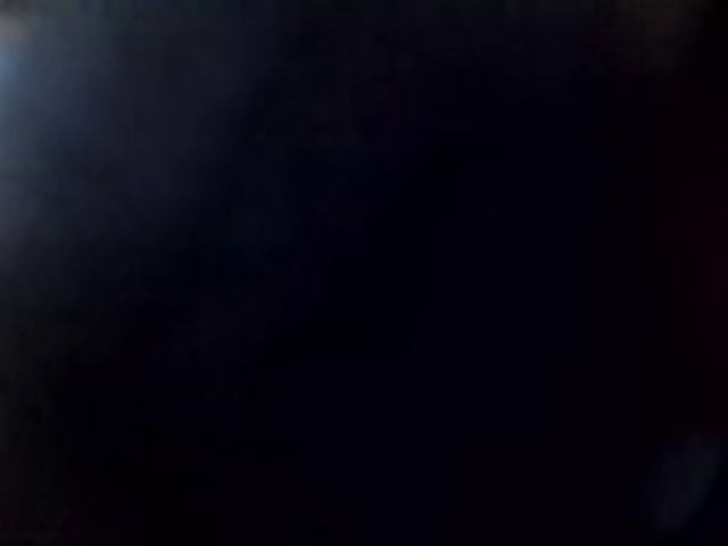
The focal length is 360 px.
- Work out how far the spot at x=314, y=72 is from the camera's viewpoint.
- The camera is 2.6 inches from the spot at x=314, y=72.
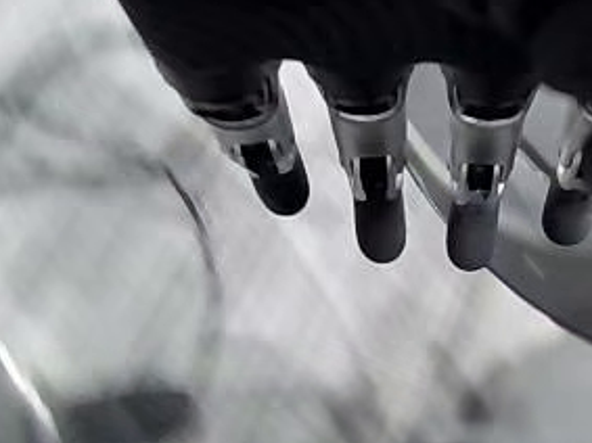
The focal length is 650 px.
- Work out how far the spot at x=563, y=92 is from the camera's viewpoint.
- The camera is 2.6 inches from the spot at x=563, y=92.
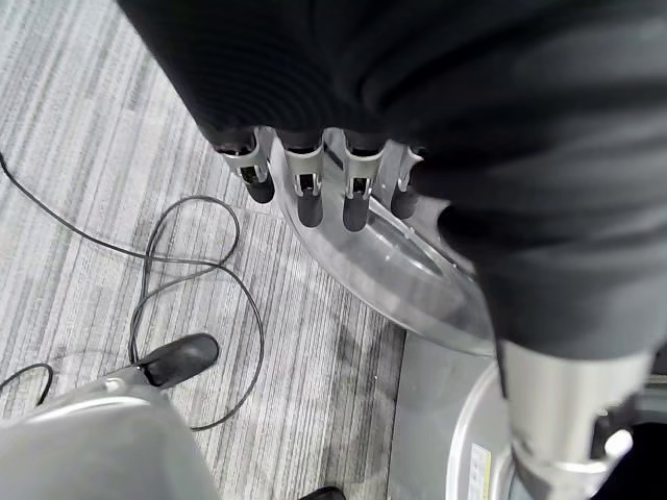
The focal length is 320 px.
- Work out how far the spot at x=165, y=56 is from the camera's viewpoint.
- The camera is 2.6 inches from the spot at x=165, y=56.
